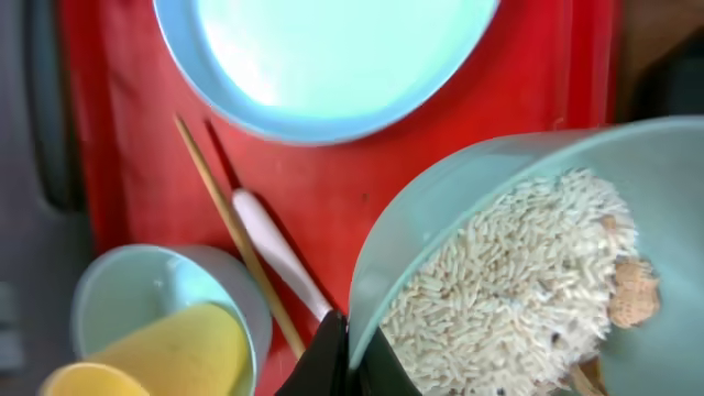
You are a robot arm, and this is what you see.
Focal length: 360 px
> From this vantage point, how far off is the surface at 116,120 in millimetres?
239
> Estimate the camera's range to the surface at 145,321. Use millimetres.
241
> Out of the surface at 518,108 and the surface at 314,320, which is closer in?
surface at 518,108
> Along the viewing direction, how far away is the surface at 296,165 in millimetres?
214
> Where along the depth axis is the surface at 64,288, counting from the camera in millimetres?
246
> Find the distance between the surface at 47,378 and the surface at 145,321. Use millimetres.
78
